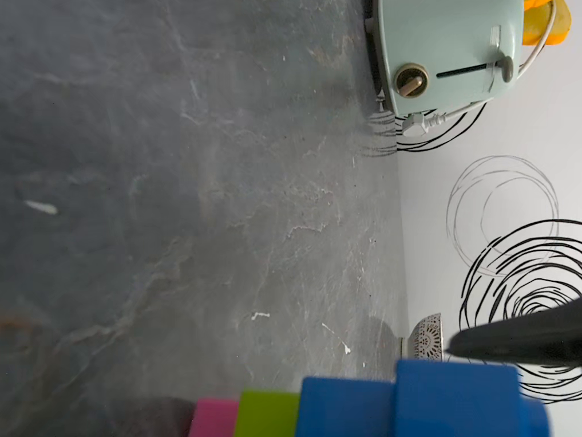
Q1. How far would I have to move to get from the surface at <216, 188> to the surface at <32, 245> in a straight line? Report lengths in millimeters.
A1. About 63mm apart.

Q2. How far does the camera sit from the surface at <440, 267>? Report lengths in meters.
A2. Approximately 0.677m.

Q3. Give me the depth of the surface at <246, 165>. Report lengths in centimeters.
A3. 15.9cm.

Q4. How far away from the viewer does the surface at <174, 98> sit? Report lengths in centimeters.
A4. I'd estimate 12.5cm.

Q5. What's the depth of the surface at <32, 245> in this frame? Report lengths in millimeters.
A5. It's 82mm away.

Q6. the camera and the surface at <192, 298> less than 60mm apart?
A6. no

